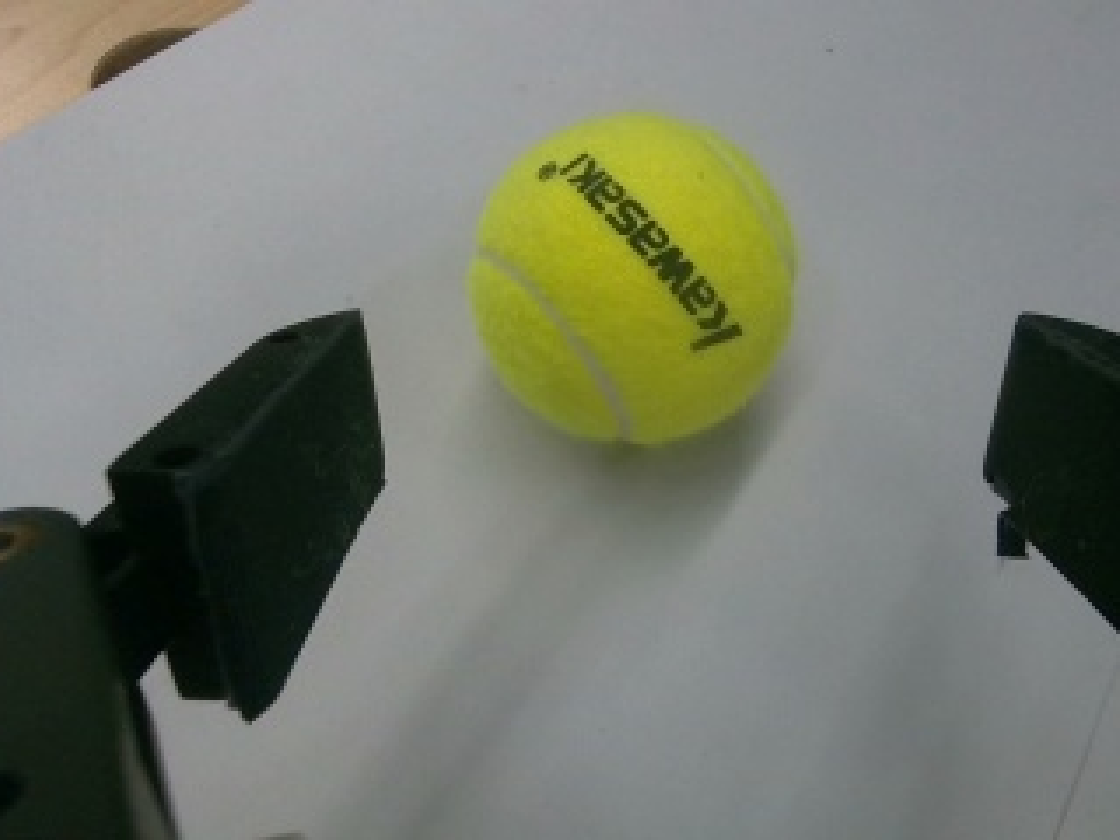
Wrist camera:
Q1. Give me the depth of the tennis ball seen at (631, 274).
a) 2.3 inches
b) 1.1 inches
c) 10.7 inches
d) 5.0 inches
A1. d

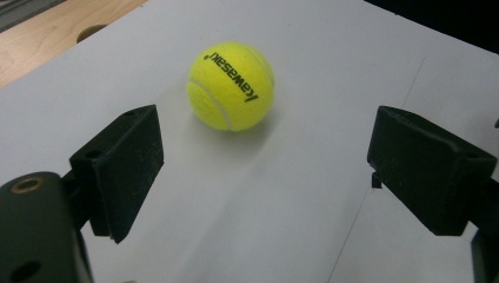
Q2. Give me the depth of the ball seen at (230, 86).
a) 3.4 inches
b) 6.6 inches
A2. b

